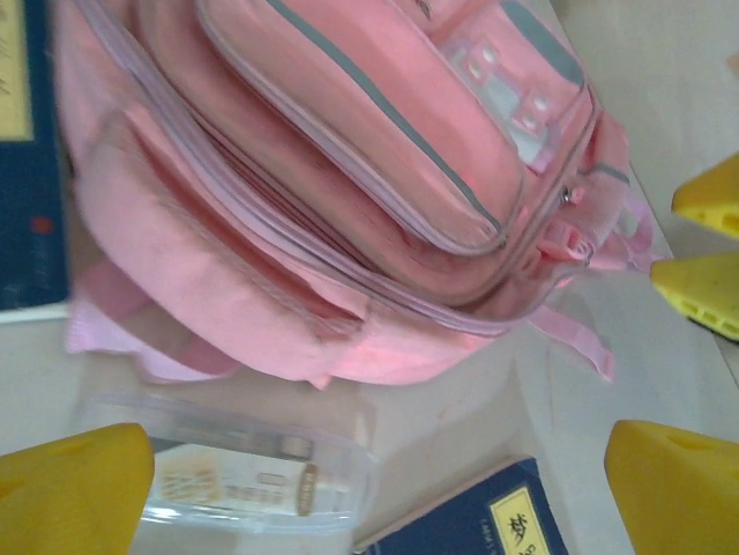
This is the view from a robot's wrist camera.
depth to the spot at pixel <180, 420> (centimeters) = 19.2
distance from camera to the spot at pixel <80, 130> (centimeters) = 18.8
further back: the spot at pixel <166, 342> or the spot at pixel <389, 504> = spot at pixel <389, 504>
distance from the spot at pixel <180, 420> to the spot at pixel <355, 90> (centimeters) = 18.5
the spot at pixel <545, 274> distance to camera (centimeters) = 28.0
